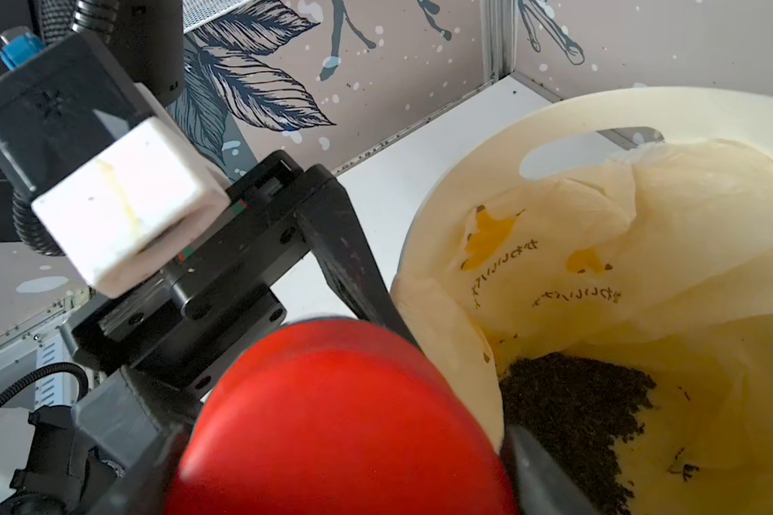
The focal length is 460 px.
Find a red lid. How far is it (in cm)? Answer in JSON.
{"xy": [339, 494], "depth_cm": 7.6}
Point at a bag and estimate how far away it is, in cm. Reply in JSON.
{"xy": [767, 260], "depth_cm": 27.1}
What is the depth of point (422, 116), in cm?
84.3
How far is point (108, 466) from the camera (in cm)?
48.3
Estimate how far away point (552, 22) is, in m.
0.694
